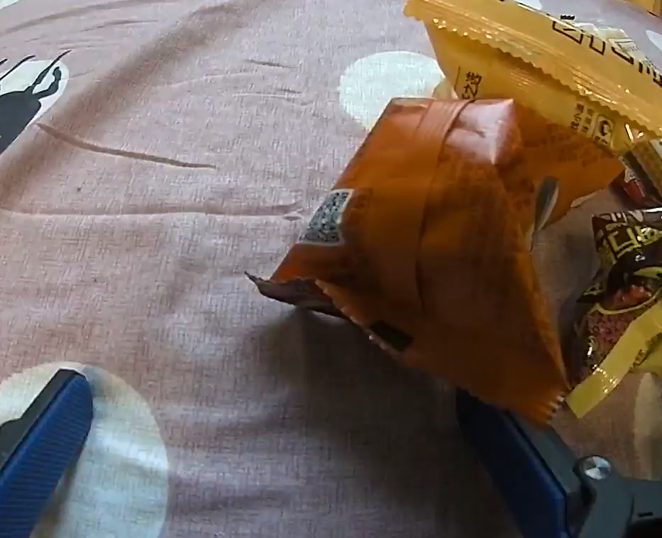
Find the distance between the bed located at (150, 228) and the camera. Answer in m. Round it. The distance from the camera to the bed located at (150, 228) is 0.13 m.
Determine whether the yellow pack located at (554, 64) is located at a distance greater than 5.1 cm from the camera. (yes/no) Yes.
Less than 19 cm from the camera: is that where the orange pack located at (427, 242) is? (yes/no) Yes.
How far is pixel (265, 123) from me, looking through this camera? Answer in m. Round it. From the viewpoint of this photo, pixel (265, 123) is 0.16 m away.
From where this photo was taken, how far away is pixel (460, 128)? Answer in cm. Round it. The z-distance from the camera to pixel (460, 128) is 8 cm.
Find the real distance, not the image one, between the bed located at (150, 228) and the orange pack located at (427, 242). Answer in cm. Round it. distance from the bed located at (150, 228) to the orange pack located at (427, 242) is roughly 9 cm
